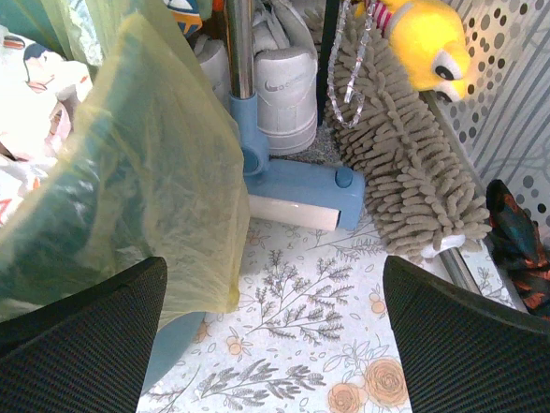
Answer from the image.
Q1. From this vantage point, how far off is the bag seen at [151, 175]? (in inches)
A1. It's about 5.4 inches away.

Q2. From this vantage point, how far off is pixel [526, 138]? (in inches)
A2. It's about 15.0 inches away.

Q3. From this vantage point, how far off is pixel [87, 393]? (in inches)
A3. It's about 3.4 inches away.

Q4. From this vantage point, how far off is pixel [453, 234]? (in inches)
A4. It's about 12.4 inches away.

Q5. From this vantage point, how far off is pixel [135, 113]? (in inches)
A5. It's about 4.7 inches away.

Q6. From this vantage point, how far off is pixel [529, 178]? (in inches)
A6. It's about 15.1 inches away.

